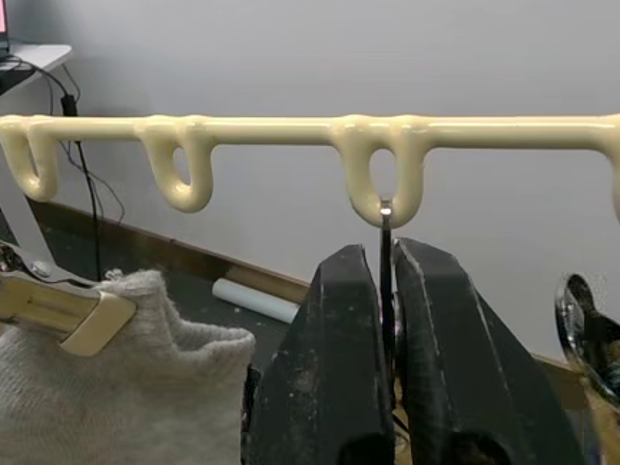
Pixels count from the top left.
In this image, the depth of the spot at pixel (x=57, y=99) is roughly 1.003 metres.
The z-distance from the camera to the spot at pixel (x=305, y=335) is 0.074 metres.
The spot at pixel (x=453, y=294) has a depth from the camera of 0.077 metres.
In camera coordinates, the spot at pixel (x=206, y=122) has a depth of 0.115 metres.
The spot at pixel (x=49, y=155) lies at roughly 0.120 metres from the camera.
